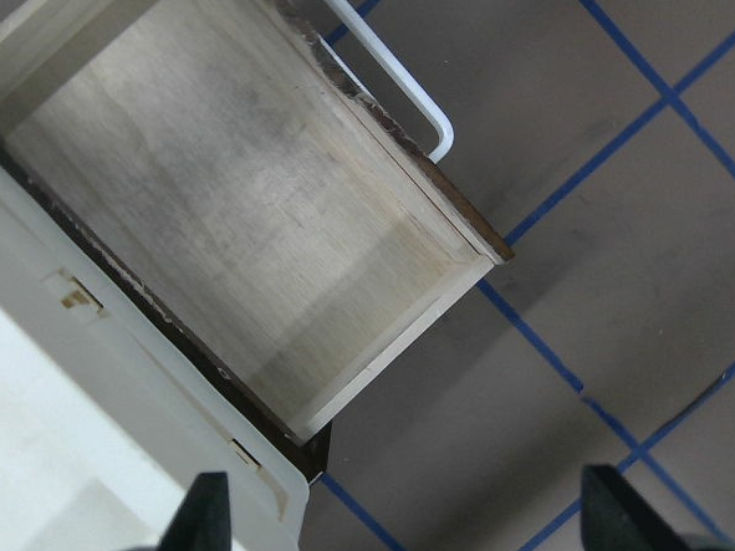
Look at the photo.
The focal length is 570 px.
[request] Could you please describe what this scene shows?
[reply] An open, empty drawer is seen from above, with a white handle on its front and a white surface at the lower left. Beneath it is a floor of greyish-brown tiles with blue lines between them. Two dark, blurry shapes, likely the gripper's fingers, show at the bottom edge.
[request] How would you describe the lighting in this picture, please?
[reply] Fairly dim, with soft shadows.
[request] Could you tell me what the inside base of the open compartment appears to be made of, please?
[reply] It appears to be made of pale wood or plywood.
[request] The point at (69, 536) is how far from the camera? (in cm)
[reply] 31.4 cm
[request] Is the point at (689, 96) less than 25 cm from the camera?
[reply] no
